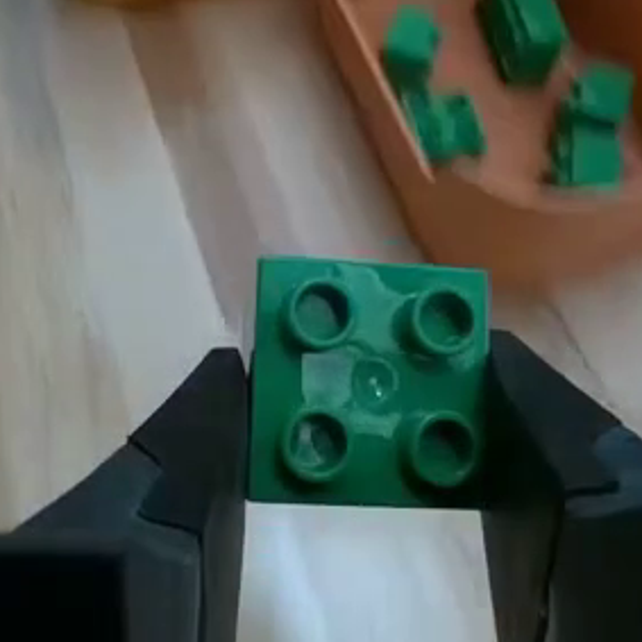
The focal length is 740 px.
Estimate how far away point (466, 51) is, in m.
0.373
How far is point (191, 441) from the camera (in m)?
0.075
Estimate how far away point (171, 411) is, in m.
0.083
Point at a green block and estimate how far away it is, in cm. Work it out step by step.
Position in the image: (370, 332)
Edge pixels: (364, 505), (372, 265)
Apparent size = sqrt((372 - 364)^2 + (505 - 265)^2) = 240 px
Actual size ≈ 3.1 cm
Distance = focal length * actual size / apparent size = 740 * 3.1 / 240 = 9.6 cm
